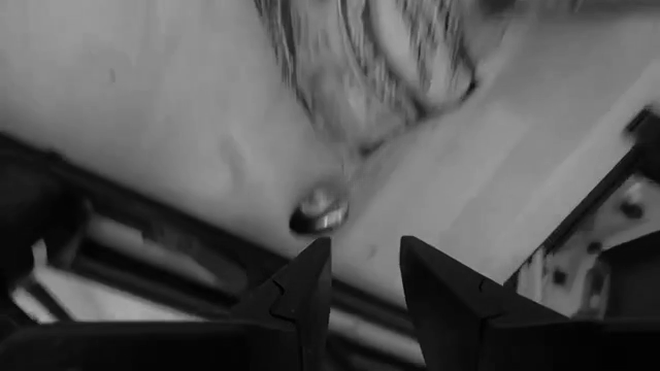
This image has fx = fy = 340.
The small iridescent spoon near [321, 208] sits 25.4 cm from the camera.
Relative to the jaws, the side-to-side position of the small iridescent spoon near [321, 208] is 1.9 cm left.
